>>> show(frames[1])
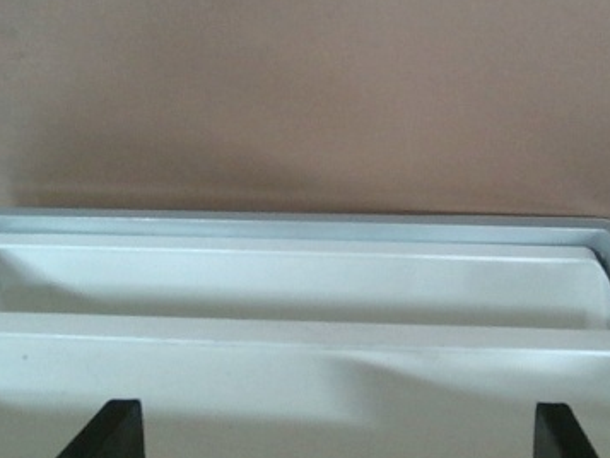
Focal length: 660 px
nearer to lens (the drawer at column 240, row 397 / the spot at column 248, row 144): drawer at column 240, row 397
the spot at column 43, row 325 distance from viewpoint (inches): 8.6
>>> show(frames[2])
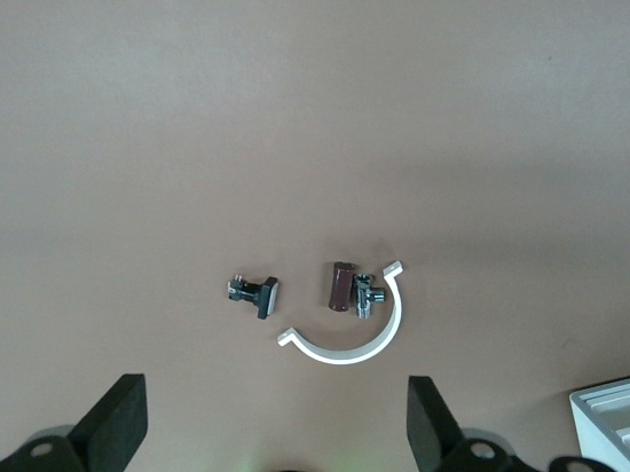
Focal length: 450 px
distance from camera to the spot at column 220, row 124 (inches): 21.7
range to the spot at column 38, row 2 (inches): 20.2
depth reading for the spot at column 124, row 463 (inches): 5.1
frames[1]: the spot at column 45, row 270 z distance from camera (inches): 11.3
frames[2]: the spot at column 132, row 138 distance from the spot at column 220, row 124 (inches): 4.5
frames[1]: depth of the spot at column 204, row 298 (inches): 11.1
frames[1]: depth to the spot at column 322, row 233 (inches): 10.7
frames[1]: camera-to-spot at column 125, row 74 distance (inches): 10.7
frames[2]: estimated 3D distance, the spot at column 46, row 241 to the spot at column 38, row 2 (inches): 11.8
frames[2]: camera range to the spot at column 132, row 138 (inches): 21.9
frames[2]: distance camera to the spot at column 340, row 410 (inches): 26.2
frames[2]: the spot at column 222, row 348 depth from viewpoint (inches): 25.1
